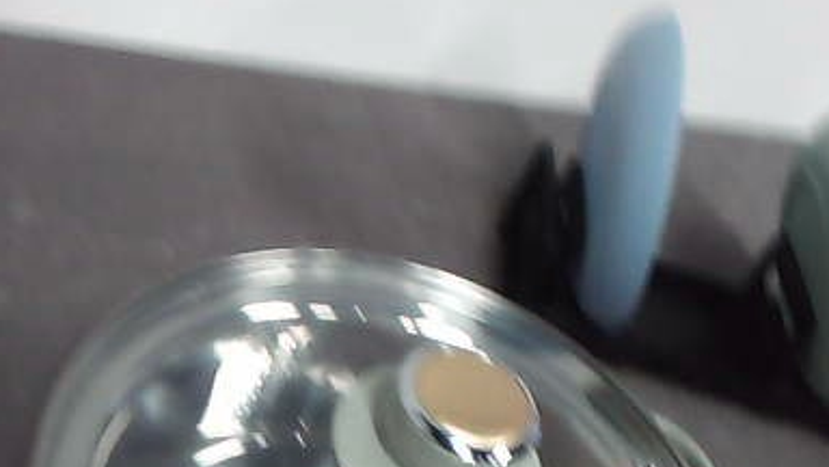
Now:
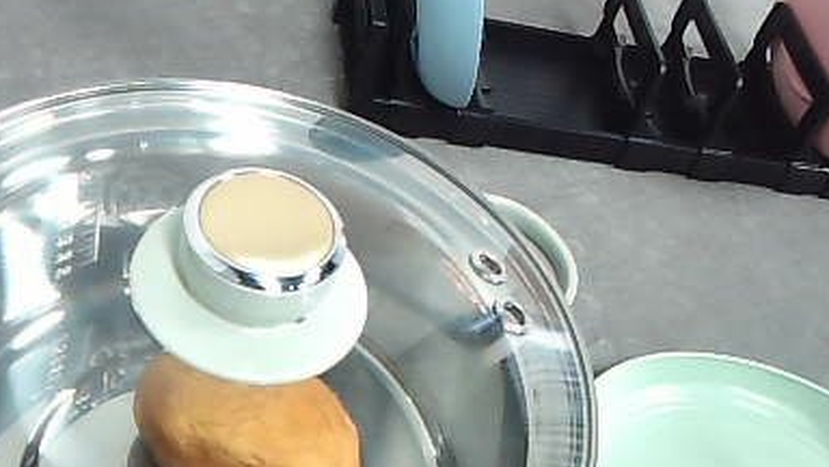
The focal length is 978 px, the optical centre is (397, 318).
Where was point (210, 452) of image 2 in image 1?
out of view
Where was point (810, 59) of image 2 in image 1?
out of view
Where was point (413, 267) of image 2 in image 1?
out of view
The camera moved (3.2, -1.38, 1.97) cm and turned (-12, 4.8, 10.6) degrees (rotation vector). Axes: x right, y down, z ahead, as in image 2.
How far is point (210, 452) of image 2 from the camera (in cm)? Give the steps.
In image 1: out of view, so can't triangulate
Depth: about 34.2 cm
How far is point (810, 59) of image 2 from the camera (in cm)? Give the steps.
In image 1: out of view, so can't triangulate
Depth: about 65.8 cm
